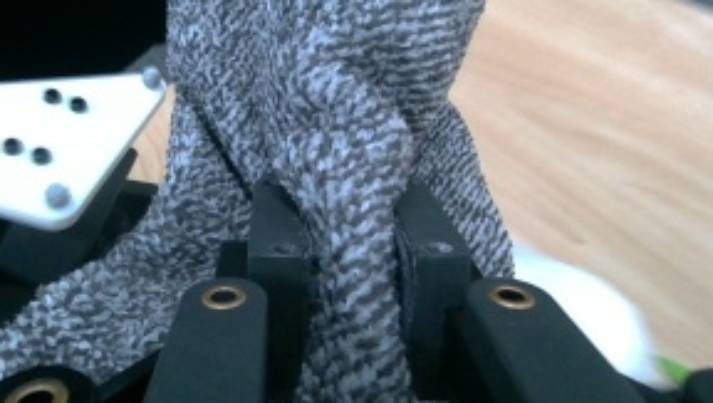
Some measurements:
Tell me the distance from the viewpoint to the grey knitted cloth at (323, 58). Approximately 8.6 centimetres.
What's the camera's distance to the spot at (578, 161)? Approximately 32.9 centimetres.
distance from camera to the spot at (662, 18)? Approximately 37.9 centimetres.
